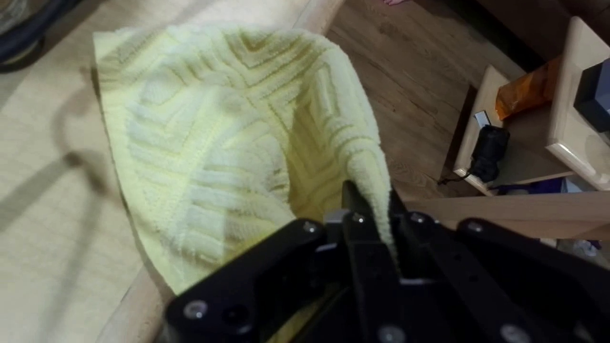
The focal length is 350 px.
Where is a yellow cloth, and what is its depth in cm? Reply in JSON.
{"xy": [240, 119], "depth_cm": 20.6}
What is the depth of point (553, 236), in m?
0.32
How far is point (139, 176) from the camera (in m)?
0.18
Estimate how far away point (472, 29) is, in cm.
154.5
